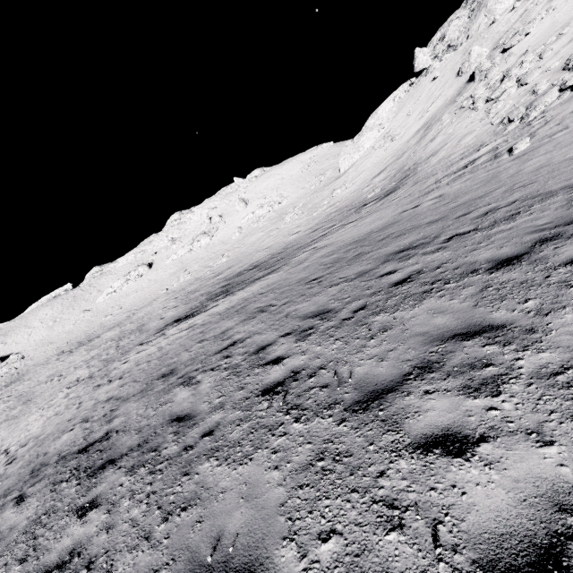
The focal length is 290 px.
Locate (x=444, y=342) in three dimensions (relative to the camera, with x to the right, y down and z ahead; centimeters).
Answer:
(236, 84, 429)

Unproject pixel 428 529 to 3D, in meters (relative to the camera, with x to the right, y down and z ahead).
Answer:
(1.14, 1.95, 2.30)

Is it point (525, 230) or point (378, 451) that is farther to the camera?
point (525, 230)

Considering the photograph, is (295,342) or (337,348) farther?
(295,342)

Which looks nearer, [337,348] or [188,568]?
[188,568]

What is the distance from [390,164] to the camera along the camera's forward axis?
32938 millimetres

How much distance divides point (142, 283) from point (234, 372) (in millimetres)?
57741

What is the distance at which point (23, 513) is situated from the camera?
5.97m

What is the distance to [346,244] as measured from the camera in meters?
15.7

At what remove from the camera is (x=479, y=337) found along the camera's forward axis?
13.2ft

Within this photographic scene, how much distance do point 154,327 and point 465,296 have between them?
1097 inches

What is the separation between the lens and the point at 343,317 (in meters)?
6.88

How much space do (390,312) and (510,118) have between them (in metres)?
20.2

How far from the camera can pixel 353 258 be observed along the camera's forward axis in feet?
39.4

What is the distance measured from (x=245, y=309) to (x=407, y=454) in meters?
10.6

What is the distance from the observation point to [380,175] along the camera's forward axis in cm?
3306

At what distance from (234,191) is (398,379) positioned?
73.0m

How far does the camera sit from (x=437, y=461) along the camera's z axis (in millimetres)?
2748

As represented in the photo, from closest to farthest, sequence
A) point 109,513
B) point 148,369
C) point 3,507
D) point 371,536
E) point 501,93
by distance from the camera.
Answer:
point 371,536, point 109,513, point 3,507, point 148,369, point 501,93

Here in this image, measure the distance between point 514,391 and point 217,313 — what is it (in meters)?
14.5

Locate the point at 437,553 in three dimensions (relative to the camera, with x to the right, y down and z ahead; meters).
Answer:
(1.11, 1.97, 2.11)

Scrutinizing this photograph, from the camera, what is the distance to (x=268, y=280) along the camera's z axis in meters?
17.8

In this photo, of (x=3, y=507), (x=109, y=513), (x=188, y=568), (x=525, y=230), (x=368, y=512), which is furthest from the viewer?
(x=3, y=507)
